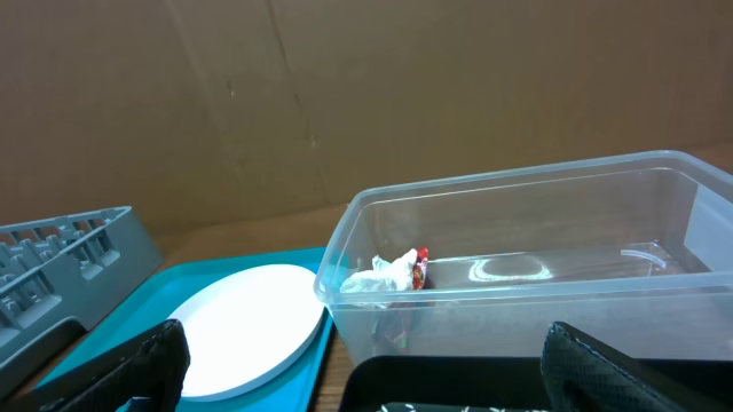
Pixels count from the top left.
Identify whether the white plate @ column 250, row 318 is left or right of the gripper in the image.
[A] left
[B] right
A
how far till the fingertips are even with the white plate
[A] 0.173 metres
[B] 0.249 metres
B
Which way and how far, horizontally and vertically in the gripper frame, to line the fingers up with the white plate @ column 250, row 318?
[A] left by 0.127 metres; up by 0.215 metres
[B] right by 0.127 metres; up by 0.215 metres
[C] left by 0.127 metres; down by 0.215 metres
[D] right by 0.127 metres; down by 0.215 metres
C
